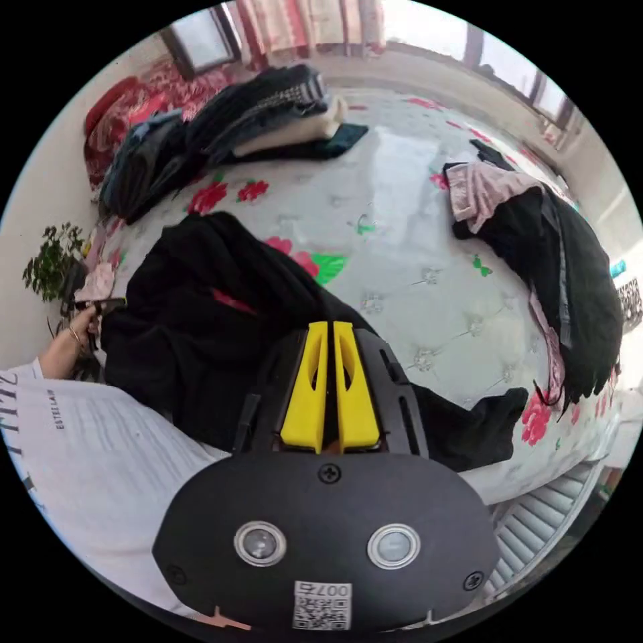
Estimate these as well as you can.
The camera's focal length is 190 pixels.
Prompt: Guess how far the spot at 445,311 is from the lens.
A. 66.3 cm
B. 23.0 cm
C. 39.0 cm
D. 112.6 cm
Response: C. 39.0 cm

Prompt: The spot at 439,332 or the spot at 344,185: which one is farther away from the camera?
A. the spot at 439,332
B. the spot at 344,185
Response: B. the spot at 344,185

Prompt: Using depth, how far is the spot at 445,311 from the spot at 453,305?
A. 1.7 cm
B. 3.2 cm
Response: B. 3.2 cm

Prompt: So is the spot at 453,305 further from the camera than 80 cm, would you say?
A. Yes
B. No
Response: B. No

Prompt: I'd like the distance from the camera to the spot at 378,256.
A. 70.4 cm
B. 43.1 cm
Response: B. 43.1 cm

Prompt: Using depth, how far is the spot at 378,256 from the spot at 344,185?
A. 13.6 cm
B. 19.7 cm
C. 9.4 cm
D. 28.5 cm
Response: D. 28.5 cm

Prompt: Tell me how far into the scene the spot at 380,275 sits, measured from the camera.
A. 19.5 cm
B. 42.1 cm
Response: B. 42.1 cm

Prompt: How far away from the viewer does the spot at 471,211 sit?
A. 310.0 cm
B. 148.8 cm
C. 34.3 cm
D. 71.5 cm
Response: C. 34.3 cm

